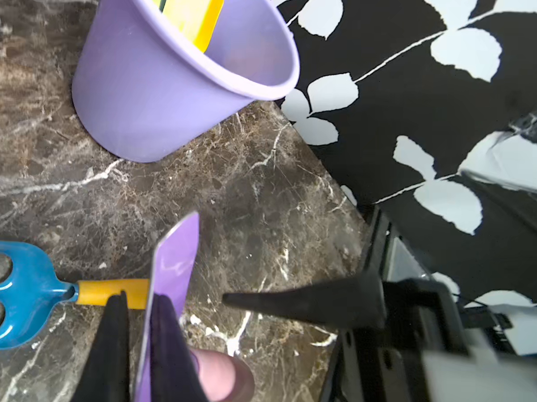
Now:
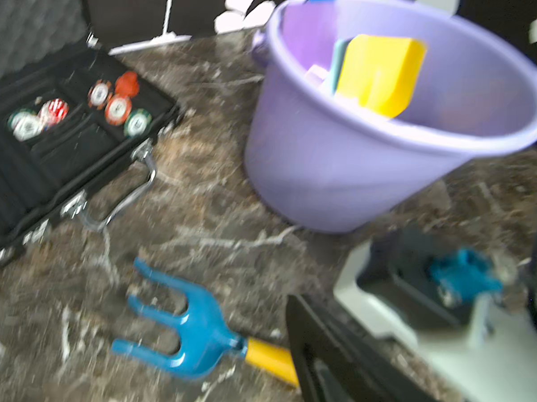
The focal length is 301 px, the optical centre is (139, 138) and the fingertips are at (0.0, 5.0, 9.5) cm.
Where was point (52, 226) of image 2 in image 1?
out of view
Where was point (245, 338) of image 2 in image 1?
[75, 285]
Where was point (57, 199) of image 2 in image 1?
out of view
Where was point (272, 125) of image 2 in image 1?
[107, 52]
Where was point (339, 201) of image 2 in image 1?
[159, 135]
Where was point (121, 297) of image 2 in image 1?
out of view
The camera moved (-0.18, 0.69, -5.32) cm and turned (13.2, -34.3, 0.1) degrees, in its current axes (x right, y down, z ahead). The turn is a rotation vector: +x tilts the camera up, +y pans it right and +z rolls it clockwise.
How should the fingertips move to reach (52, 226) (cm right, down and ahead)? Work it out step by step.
Same point in image 1: out of view, so can't triangulate
Depth ≈ 31.8 cm
Right of the camera ≈ -9.2 cm
Down from the camera ≈ 8.7 cm
Offset = (right, down, depth) - fingertips = (-9.2, 8.7, 31.8) - (0.0, 5.0, 9.5) = (-9.2, 3.7, 22.3) cm
Between the fingers? no
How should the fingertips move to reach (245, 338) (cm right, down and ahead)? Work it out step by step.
Same point in image 1: (75, 285)
Lens distortion: small
Corrected for the turn = (75, 285) rotated by (-13.2, 34.3, -0.1) degrees = (269, 398)
Parallax in y = 398 - 338 = 60 px
Pixels from centre = 398 - 138 = 260 px
Depth = (focal length × move down - pixels from centre × move ahead) / parallax = (301 × 0.69 - 260 × (-5.32)) / 60 = (207.69 - (-1383.2)) / 60 = 1590.89 / 60 = 26.5 cm
Right of the camera ≈ 9.4 cm
Down from the camera ≈ 16.6 cm
Offset = (right, down, depth) - fingertips = (9.4, 16.6, 26.5) - (0.0, 5.0, 9.5) = (9.4, 11.6, 17.0) cm
Between the fingers? no
